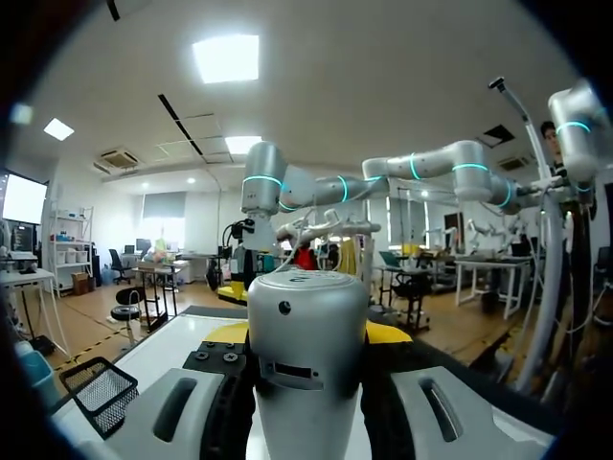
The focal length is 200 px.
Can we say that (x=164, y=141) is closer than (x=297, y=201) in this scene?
No

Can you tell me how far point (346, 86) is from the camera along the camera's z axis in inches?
67.18

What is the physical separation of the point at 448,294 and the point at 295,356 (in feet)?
14.16

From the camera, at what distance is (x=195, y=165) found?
3472mm

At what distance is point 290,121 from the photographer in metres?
2.42

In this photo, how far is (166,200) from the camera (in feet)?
13.58

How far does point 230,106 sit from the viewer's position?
1.95 m

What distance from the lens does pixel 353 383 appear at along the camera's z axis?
0.07 m

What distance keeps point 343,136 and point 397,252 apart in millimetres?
3121

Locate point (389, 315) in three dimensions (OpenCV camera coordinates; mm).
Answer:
(787, 793, 1832)

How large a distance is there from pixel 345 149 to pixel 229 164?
2.23 metres

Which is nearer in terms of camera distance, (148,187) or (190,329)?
(190,329)

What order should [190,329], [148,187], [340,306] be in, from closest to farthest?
[340,306] < [190,329] < [148,187]

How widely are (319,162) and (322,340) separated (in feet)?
13.41

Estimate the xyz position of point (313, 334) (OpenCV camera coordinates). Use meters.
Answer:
(0.001, 0.034, 0.065)

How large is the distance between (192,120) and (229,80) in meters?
0.99

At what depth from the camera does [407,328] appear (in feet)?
6.58

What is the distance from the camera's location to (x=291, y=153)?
11.397ft

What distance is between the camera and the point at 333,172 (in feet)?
13.08

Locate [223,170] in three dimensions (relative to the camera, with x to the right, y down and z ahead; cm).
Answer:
(-180.1, -137.9, 373.8)

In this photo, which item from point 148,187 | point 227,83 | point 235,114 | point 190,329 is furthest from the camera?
point 148,187

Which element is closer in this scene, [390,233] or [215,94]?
[215,94]

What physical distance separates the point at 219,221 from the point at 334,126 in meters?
3.33
